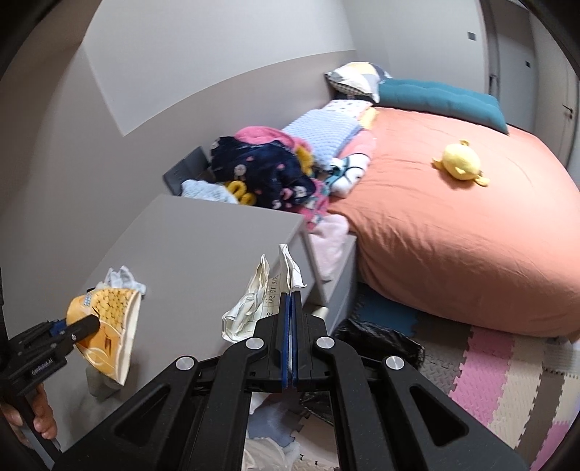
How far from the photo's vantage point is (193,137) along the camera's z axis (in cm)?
63.1

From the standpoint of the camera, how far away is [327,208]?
74.7cm

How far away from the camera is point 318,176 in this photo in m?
0.779

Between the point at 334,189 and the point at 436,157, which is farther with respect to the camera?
the point at 436,157

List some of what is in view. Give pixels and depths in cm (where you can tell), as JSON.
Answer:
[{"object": "yellow plush toy", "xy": [460, 165], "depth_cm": 64.3}, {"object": "crumpled white paper wrapper", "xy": [253, 300], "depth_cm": 14.3}, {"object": "orange cover", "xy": [453, 232], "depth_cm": 57.5}, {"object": "black bag", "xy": [380, 340], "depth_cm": 66.2}, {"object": "foam floor mats", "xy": [500, 362]}]

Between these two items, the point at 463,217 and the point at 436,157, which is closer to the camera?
the point at 463,217

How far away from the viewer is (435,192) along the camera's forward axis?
68.8 cm

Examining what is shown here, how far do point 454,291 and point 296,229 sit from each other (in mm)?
670

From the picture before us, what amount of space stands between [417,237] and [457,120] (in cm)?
126.7

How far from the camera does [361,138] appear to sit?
888 millimetres

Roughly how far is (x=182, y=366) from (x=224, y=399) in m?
0.023

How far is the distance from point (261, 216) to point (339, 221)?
0.380 m

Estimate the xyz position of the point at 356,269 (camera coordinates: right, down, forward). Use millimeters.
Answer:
(261, 99, 841)

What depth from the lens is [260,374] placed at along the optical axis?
0.067m

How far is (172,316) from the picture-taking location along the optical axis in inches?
11.15

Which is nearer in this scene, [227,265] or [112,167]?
[227,265]

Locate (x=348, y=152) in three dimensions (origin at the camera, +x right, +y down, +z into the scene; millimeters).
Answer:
(236, -369, 825)

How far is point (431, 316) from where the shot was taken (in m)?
0.821
